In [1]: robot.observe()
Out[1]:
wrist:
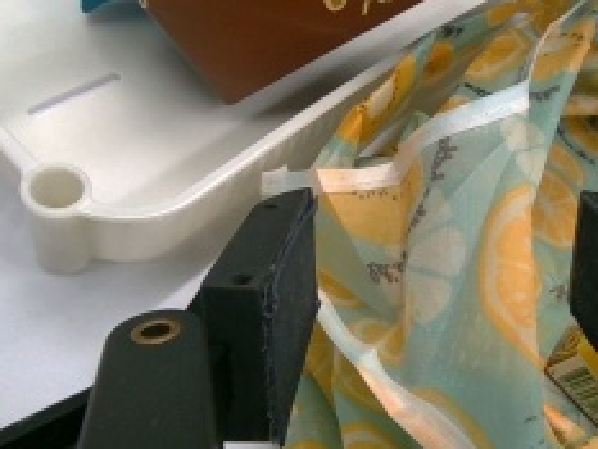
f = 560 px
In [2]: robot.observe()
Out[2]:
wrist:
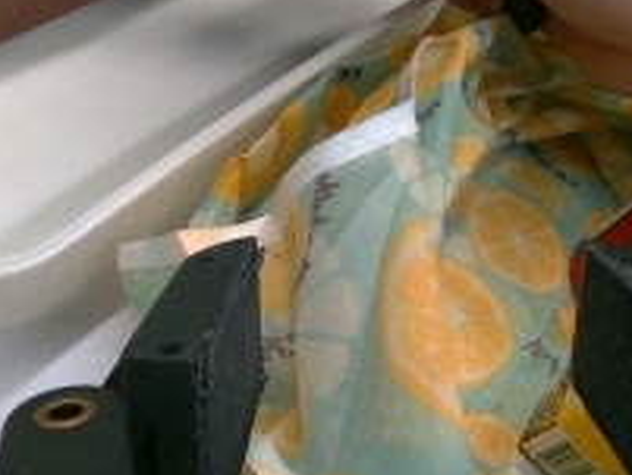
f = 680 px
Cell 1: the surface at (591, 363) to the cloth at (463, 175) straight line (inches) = 4
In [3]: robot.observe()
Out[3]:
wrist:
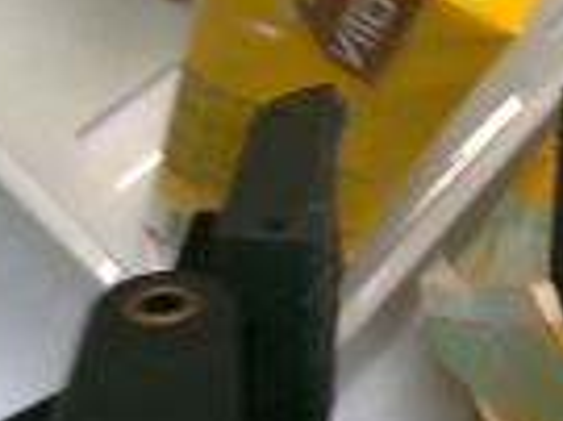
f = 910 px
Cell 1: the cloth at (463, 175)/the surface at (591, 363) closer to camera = cloth at (463, 175)
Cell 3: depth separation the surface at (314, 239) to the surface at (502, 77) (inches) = 6
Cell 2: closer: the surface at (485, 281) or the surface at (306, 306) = surface at (306, 306)
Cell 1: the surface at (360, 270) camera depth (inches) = 6
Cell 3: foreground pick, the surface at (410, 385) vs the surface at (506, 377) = surface at (506, 377)
